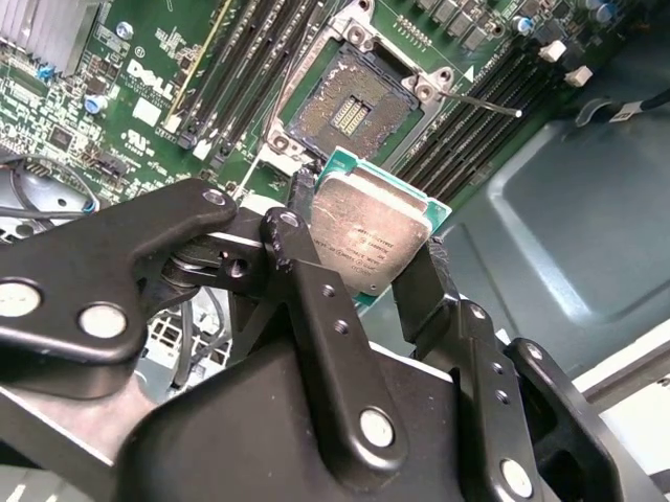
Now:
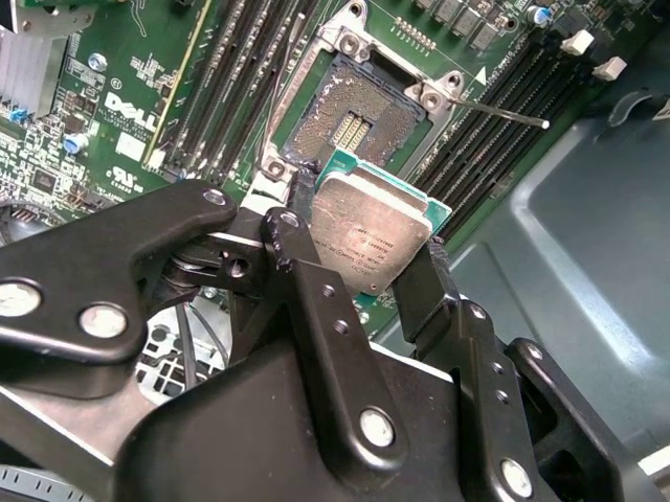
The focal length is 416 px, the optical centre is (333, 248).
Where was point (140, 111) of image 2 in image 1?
[160, 79]
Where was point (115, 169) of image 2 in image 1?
[130, 132]
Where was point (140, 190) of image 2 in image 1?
[151, 155]
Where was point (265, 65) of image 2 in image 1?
[278, 47]
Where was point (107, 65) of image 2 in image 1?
[133, 34]
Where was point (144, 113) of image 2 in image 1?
[163, 82]
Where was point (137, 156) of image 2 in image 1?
[152, 121]
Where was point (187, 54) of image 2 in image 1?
[213, 31]
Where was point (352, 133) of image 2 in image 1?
[351, 116]
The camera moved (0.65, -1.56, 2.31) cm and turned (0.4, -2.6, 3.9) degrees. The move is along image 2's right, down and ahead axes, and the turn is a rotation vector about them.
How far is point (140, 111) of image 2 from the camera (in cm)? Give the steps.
In image 1: (160, 79)
Lens distortion: small
Corrected for the turn = (160, 79) rotated by (-0.4, 2.6, -3.9) degrees = (171, 97)
Disparity in x = 171 - 140 = 31 px
Pixels from centre = 171 - 333 = -162 px
Depth = (focal length × move right - pixels from centre × move ahead) / disparity = (416 × 0.65 - (-162) × 2.31) / 31 = (270.4 - (-374.22)) / 31 = 644.62 / 31 = 20.8 cm
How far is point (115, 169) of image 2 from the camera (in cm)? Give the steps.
In image 1: (130, 132)
Lens distortion: small
Corrected for the turn = (130, 132) rotated by (-0.4, 2.6, -3.9) degrees = (146, 151)
Disparity in x = 146 - 115 = 31 px
Pixels from centre = 146 - 333 = -187 px
Depth = (focal length × move right - pixels from centre × move ahead) / disparity = (416 × 0.65 - (-187) × 2.31) / 31 = (270.4 - (-431.97)) / 31 = 702.37 / 31 = 22.7 cm
